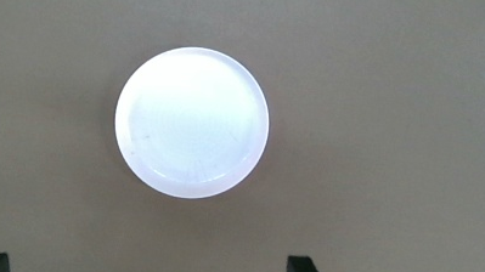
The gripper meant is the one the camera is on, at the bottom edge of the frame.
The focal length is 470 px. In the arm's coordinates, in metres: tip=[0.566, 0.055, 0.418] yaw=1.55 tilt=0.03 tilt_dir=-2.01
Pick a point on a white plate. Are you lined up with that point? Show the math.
White plate: pixel (192, 122)
Spot straight below the gripper: (180, 109)
Gap right in the picture: about 0.014 m
Gap up in the picture: about -0.016 m
Picture right, in the arm's axes = (cos(yaw), sin(yaw)) = (cos(1.55), sin(1.55)) = (0.021, 1.000)
Picture up, in the arm's axes = (-sin(yaw), cos(yaw)) = (-1.000, 0.021)
Move = gap right * picture right + gap up * picture up = 0.014 * (0.021, 1.000) + (-0.016) * (-1.000, 0.021) = (0.016, 0.014) m
Goal = tip + move = (0.566, 0.055) + (0.016, 0.014) = (0.582, 0.069) m
Distance to move = sqrt(0.016^2 + 0.014^2) = 0.021 m
Lined up (within 0.02 m)? 0.021 >= 0.02, so no
